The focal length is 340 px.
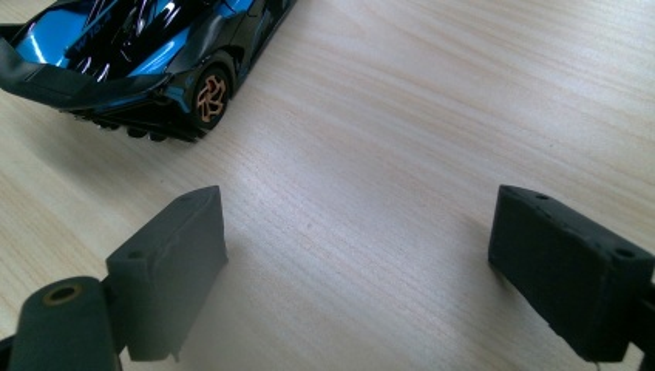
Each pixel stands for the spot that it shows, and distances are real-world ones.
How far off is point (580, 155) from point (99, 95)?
161mm

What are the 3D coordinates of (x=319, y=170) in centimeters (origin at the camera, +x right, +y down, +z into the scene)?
(-0.3, -0.5, 12.0)

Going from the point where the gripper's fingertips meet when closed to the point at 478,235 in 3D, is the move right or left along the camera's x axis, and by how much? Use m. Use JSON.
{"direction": "right", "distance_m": 0.040}

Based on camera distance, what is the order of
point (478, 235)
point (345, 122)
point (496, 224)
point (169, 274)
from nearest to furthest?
point (169, 274) → point (496, 224) → point (478, 235) → point (345, 122)

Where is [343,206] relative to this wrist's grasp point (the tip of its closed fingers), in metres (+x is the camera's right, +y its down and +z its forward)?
(-0.003, 0.001, 0.001)

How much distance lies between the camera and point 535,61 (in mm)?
143

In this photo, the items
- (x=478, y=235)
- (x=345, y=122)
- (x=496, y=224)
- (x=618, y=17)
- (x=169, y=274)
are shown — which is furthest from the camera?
(x=618, y=17)

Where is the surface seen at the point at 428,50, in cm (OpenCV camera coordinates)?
(4.5, -5.9, 14.6)

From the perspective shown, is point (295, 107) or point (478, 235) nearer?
point (478, 235)

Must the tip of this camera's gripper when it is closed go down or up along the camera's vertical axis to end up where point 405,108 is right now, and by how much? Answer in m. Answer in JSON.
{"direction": "up", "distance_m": 0.036}

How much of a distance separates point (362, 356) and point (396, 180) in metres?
0.057

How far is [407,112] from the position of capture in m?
0.130

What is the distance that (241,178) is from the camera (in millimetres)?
119

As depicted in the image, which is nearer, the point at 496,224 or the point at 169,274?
the point at 169,274

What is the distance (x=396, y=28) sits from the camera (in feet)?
0.502

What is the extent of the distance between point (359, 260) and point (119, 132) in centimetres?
10.2

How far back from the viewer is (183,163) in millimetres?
121

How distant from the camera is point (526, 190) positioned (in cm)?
8.5

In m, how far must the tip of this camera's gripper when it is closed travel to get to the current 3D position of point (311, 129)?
0.035

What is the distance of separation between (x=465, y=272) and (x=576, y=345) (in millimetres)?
39

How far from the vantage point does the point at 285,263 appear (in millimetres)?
106

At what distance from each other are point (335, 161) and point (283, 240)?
0.034m

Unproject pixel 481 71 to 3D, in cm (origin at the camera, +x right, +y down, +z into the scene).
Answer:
(6.5, -4.7, 14.0)

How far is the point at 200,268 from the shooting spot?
77 mm

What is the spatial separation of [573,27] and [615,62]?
2.5cm

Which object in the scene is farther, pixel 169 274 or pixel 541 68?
pixel 541 68

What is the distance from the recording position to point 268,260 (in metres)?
0.106
